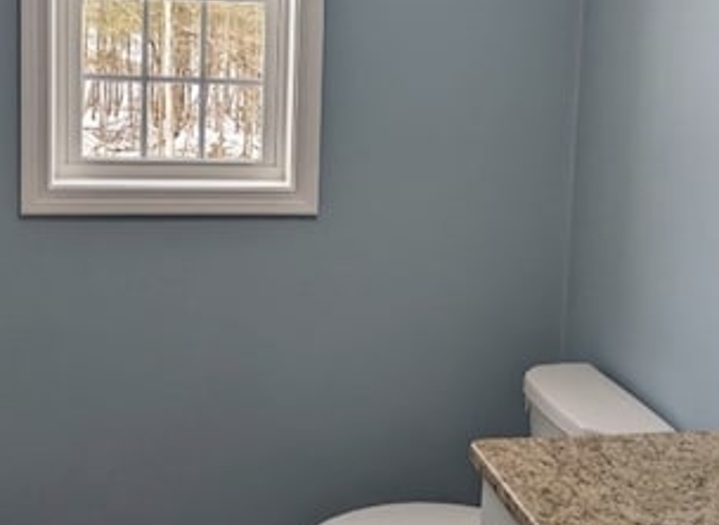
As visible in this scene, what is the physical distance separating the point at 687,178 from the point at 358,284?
0.90 metres

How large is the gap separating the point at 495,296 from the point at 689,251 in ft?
2.26

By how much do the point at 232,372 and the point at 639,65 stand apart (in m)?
1.26

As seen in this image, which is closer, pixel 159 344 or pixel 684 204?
pixel 684 204

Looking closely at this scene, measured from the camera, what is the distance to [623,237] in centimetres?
239

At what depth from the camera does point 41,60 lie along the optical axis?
233cm

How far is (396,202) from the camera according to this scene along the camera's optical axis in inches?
102

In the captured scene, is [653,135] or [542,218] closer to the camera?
[653,135]

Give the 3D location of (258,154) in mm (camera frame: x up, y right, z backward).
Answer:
(283, -262, -2602)

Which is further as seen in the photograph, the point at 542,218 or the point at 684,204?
the point at 542,218

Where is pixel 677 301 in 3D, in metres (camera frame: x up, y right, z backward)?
(-0.08, 0.68, -2.15)

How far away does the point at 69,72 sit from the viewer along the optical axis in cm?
243

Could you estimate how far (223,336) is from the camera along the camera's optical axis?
2567 mm

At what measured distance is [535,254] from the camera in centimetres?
269

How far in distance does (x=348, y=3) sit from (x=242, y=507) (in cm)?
132

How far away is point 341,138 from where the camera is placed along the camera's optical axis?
252 centimetres

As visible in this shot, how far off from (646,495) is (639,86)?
3.63ft

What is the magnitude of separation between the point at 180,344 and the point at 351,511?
614mm

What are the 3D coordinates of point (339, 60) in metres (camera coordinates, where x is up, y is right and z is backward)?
(0.51, -0.05, -2.48)

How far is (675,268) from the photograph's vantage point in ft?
7.06

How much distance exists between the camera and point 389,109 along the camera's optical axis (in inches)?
99.6
